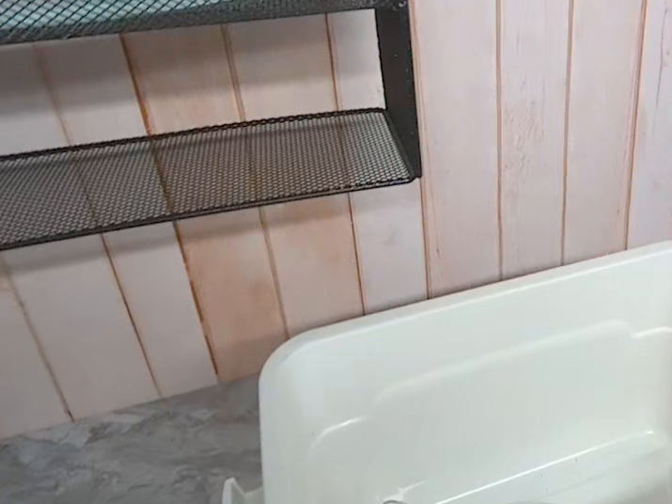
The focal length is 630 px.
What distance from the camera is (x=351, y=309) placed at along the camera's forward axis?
63.9 cm

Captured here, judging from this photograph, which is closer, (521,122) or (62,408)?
(521,122)

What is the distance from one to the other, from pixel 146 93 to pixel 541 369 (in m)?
0.353

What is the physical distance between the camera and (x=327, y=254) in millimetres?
606

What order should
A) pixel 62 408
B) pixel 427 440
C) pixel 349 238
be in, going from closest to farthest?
pixel 427 440
pixel 349 238
pixel 62 408

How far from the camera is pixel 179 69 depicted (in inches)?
20.20

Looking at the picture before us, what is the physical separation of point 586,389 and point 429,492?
5.63 inches

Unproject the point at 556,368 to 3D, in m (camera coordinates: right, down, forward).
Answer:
(0.171, 0.085, 0.472)

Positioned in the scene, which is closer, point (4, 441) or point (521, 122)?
point (521, 122)

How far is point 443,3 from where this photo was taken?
501mm

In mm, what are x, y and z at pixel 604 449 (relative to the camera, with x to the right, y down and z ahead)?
(227, 158, 511)

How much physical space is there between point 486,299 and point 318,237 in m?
0.204

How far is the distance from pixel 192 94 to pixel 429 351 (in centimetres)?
25.8

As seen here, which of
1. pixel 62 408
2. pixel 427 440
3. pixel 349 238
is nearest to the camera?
pixel 427 440

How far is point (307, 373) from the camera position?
438 mm

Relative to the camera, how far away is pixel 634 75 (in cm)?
54.5

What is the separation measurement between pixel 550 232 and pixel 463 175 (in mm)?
119

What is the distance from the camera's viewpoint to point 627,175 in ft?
1.967

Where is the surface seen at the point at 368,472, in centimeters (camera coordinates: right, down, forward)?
(3.0, 14.8, 48.7)

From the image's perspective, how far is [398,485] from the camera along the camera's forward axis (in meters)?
0.500

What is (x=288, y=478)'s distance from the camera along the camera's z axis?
0.355 metres

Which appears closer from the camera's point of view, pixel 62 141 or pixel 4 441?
pixel 62 141

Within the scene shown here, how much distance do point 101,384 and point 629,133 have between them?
20.79 inches
